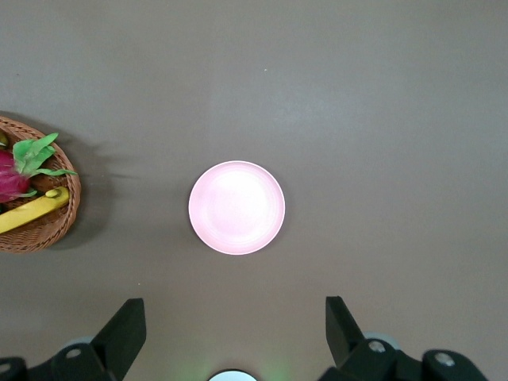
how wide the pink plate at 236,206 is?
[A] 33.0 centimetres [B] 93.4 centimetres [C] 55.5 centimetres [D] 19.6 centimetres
D

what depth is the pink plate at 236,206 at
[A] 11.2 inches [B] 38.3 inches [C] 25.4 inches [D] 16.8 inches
C

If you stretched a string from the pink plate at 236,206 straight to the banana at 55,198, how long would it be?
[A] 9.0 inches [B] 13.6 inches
B

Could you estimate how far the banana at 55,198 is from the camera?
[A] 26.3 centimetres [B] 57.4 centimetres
B

